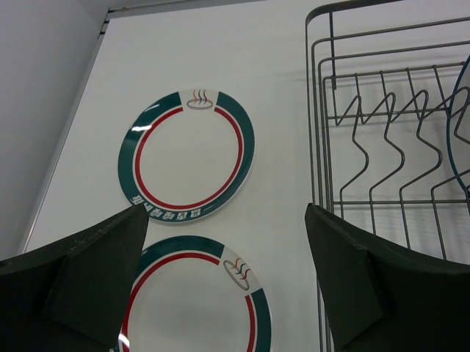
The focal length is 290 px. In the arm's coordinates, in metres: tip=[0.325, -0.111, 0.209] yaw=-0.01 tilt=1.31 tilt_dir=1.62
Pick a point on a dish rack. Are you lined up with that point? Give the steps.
Dish rack: pixel (391, 143)
Going straight down, the gripper lands at: (266, 264)
Offset right in the image ≈ 0.159 m
Offset up in the image ≈ 0.134 m
Image right, in the arm's axes = (cos(yaw), sin(yaw)) = (cos(-0.01), sin(-0.01)) = (1.000, -0.010)
Image up, in the arm's axes = (-sin(yaw), cos(yaw)) = (0.010, 1.000)
Move = offset right × image right + offset up × image up = 0.159 × (1.000, -0.010) + 0.134 × (0.010, 1.000) = (0.160, 0.132) m
Goal = tip + move = (0.325, -0.111) + (0.160, 0.132) = (0.485, 0.021) m
Distance to move = √(0.160² + 0.132²) = 0.207 m
Lined up (within 0.02 m)? 0.207 ≥ 0.02, so no
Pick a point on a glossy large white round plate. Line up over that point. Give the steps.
Glossy large white round plate: pixel (186, 153)
Going straight down, the gripper lands at: (266, 264)
Offset right in the image ≈ -0.104 m
Offset up in the image ≈ 0.153 m
Image right, in the arm's axes = (cos(yaw), sin(yaw)) = (cos(-0.01), sin(-0.01)) = (1.000, -0.010)
Image up, in the arm's axes = (-sin(yaw), cos(yaw)) = (0.010, 1.000)
Move = offset right × image right + offset up × image up = -0.104 × (1.000, -0.010) + 0.153 × (0.010, 1.000) = (-0.102, 0.154) m
Goal = tip + move = (0.325, -0.111) + (-0.102, 0.154) = (0.223, 0.043) m
Distance to move = √((-0.102)² + 0.154²) = 0.185 m
Already lined up (within 0.02 m)? 0.185 ≥ 0.02, so no
